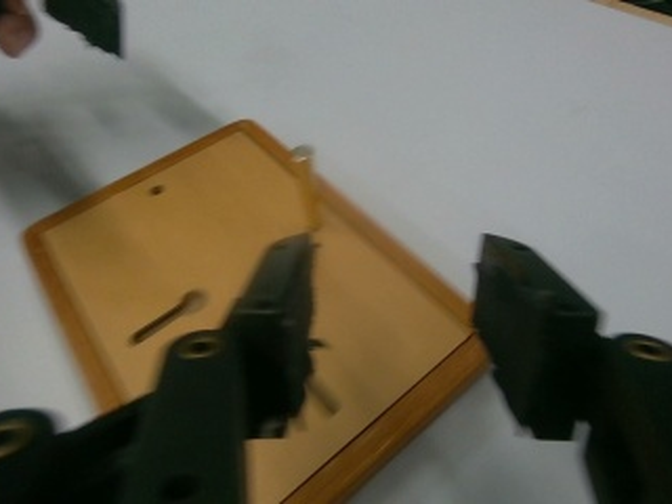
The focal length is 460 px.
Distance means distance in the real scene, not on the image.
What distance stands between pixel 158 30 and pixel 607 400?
0.393 meters

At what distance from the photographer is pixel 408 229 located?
0.215 meters

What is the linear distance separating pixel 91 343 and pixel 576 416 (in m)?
0.159

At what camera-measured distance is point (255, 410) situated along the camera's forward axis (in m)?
0.079

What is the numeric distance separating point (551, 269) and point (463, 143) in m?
0.181

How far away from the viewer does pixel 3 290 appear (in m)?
0.212

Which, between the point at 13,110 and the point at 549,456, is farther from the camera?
the point at 13,110

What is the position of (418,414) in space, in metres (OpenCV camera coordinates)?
(0.026, 0.051, 0.142)

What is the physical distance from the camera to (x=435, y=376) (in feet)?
0.488

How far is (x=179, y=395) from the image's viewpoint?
6.2cm

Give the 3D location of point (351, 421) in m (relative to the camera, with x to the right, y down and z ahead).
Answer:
(0.005, 0.053, 0.142)

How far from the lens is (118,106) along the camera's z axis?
0.297 meters

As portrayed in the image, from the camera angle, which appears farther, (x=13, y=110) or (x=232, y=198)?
(x=13, y=110)

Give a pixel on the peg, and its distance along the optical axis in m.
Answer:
(305, 183), 0.170 m

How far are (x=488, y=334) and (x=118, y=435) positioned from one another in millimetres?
69

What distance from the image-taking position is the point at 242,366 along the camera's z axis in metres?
0.073

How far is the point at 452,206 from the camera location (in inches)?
8.72

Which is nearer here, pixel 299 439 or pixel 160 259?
pixel 299 439
